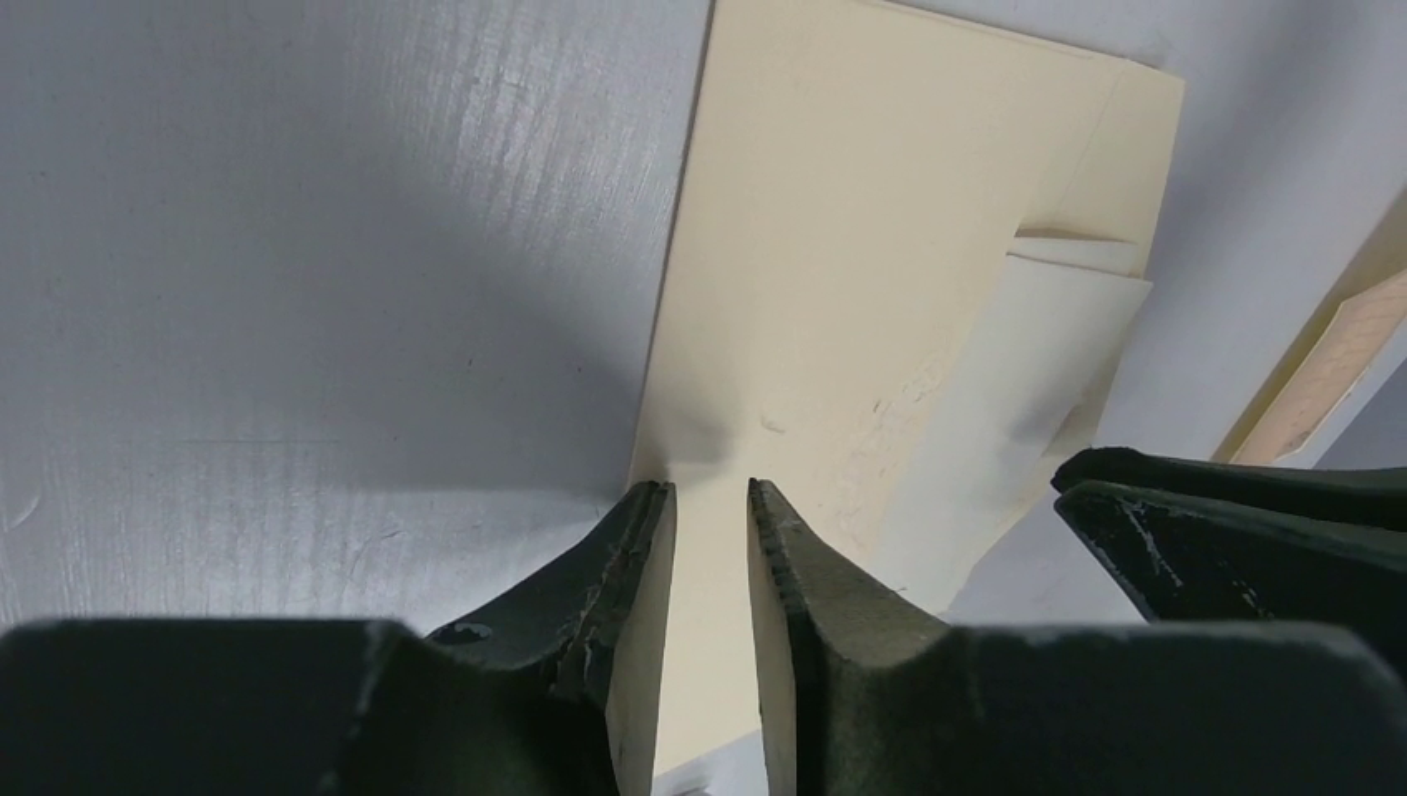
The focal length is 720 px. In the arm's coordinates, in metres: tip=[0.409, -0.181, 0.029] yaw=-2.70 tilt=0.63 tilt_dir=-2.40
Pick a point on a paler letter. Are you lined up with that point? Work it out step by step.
Paler letter: pixel (1021, 398)
Where the gripper would land, going straight down: (671, 451)
Offset right in the picture ≈ 0.130 m
Offset up in the picture ≈ -0.039 m, after correcting for the viewing angle (in raw pixels, the point is above the landing spot)
Picture right, in the arm's axes = (cos(yaw), sin(yaw)) = (cos(-2.70), sin(-2.70)) = (-0.904, -0.427)
Picture up, in the arm's axes = (-sin(yaw), cos(yaw)) = (0.427, -0.904)
Move = offset right * picture right + offset up * picture up = 0.130 * (-0.904, -0.427) + (-0.039) * (0.427, -0.904) = (-0.134, -0.020) m
New position = tip + move = (0.409, -0.181) + (-0.134, -0.020) = (0.275, -0.201) m
Distance to move = sqrt((-0.134)^2 + (-0.020)^2) = 0.135 m
Lined up (within 0.02 m)? 0.135 >= 0.02, so no
